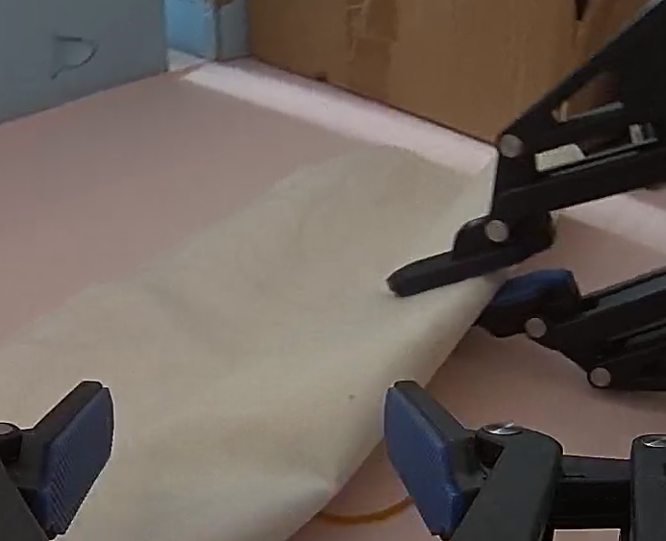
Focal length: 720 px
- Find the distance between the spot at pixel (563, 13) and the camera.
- About 35.3 centimeters
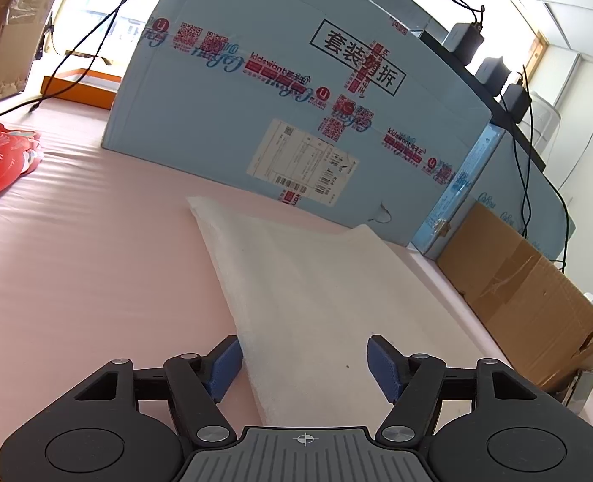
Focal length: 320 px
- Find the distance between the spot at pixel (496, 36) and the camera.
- About 213.8 centimeters
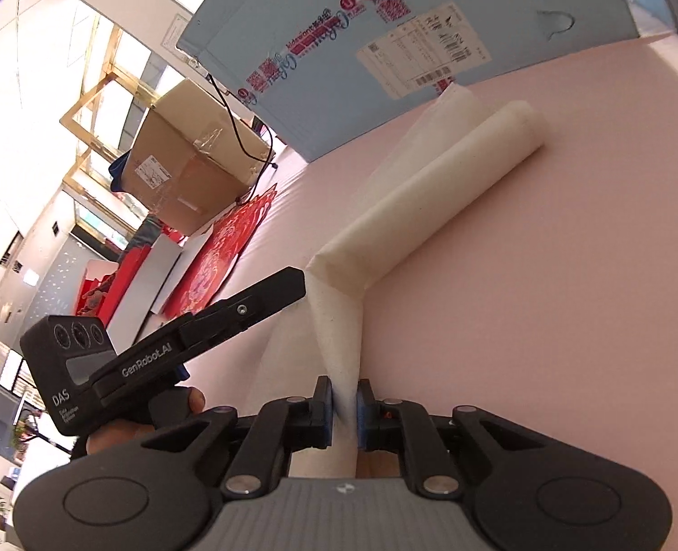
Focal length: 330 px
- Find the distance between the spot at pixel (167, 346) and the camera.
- About 14.4 centimeters
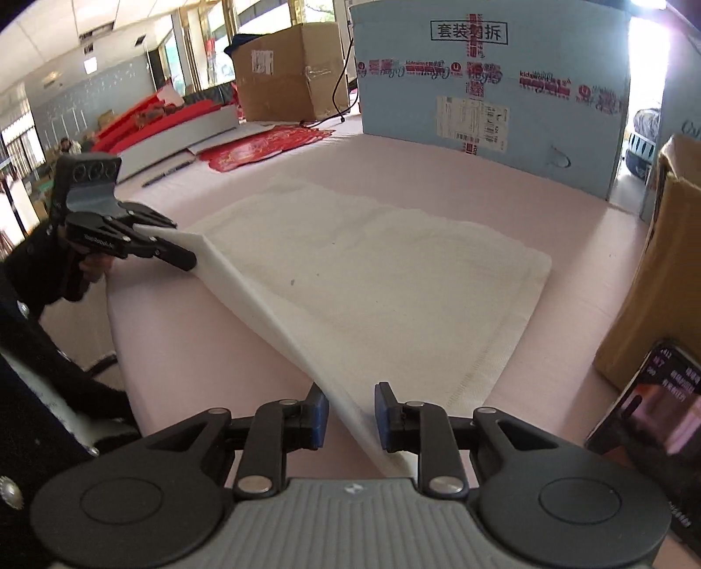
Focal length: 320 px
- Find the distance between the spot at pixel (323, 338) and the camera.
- About 21.7 centimeters
